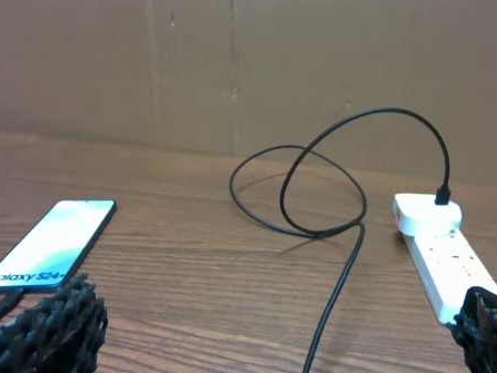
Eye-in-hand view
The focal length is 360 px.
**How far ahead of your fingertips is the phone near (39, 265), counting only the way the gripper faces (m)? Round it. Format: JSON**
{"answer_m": 0.21}

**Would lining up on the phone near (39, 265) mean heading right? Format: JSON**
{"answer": false}

